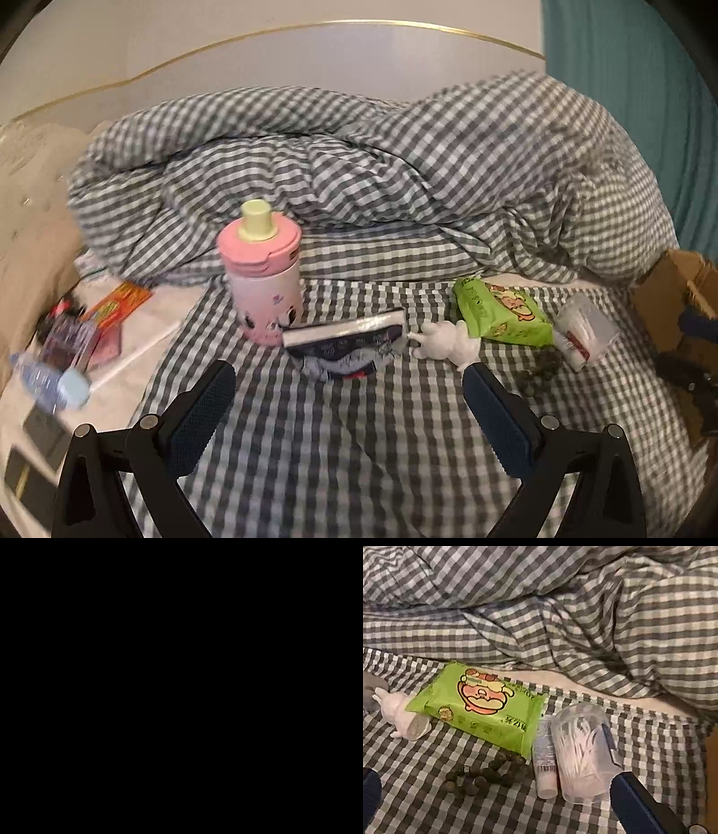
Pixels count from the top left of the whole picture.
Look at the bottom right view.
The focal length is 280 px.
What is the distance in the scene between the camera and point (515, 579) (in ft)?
1.057

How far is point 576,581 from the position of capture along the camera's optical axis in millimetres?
331

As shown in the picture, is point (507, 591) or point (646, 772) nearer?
point (646, 772)

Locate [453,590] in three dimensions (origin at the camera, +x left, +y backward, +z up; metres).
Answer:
(0.107, -0.321, 0.127)

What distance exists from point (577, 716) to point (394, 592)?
0.295 meters

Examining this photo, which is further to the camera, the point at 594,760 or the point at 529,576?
the point at 529,576

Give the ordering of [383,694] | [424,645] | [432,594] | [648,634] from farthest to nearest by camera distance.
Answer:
[424,645] → [432,594] → [648,634] → [383,694]

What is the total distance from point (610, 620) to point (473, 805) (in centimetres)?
26.3

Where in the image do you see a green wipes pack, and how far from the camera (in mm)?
(479, 709), 280 mm

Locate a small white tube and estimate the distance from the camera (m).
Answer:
(545, 763), 0.276 m

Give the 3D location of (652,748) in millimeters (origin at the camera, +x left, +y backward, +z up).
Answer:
(-140, -316, -70)

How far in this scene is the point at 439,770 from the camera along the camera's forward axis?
0.872 feet

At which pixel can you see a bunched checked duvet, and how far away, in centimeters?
[565,571], 31.1 centimeters

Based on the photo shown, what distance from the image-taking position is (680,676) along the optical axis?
1.033ft

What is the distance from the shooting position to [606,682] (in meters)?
0.374

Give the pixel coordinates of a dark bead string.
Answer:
(484,776)

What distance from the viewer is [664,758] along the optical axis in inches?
11.97

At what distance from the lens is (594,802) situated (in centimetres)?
25.8

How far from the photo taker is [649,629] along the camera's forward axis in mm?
308

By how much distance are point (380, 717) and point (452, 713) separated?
116mm

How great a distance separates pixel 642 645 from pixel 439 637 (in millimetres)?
279
